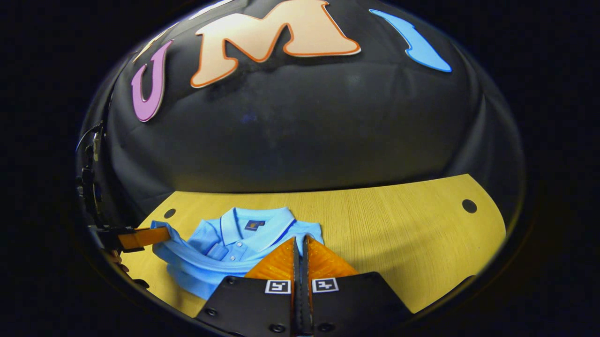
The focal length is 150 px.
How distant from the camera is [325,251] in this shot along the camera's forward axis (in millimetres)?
105

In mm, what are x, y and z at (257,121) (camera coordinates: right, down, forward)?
(-82, -112, 266)

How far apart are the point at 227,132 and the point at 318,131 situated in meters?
0.190

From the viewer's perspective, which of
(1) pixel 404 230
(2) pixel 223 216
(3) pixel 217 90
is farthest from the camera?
(2) pixel 223 216

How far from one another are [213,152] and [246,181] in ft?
0.379

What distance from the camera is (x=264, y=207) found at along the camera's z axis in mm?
330

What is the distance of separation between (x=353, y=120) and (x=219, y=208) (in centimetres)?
38.6

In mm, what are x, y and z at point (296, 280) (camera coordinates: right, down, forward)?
(-3, 74, 68)

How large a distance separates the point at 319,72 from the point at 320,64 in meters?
0.020

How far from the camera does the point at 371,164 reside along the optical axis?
0.983 ft

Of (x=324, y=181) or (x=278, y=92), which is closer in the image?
(x=278, y=92)

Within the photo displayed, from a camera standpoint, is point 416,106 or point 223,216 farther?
point 223,216

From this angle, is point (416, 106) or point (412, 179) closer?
point (416, 106)

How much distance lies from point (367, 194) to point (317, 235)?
0.520 feet

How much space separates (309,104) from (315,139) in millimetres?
76

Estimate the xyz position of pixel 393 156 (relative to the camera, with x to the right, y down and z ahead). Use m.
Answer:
(0.207, -0.040, 0.284)

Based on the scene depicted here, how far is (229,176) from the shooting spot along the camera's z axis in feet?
1.147

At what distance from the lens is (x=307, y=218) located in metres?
0.280

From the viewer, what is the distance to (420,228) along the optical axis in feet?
0.620

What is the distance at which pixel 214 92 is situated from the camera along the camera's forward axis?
0.744ft

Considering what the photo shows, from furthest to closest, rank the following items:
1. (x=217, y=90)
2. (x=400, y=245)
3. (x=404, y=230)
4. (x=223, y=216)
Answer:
(x=223, y=216), (x=217, y=90), (x=404, y=230), (x=400, y=245)

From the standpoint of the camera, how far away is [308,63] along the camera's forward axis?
0.650 feet

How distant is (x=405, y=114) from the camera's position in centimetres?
22.9
